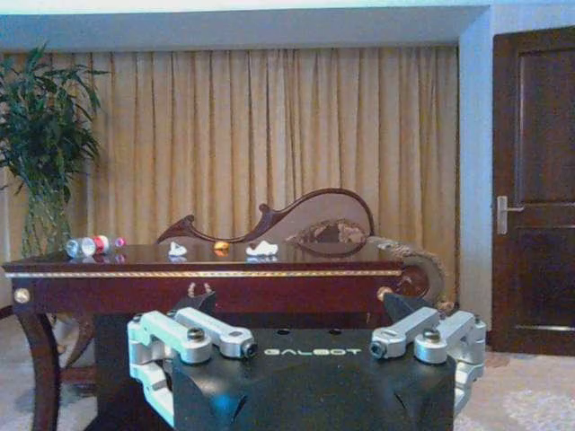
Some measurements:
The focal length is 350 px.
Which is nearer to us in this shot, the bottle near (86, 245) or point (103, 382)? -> the bottle near (86, 245)
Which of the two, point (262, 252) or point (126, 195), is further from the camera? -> point (126, 195)
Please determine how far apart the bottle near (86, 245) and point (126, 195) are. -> about 2.21 meters
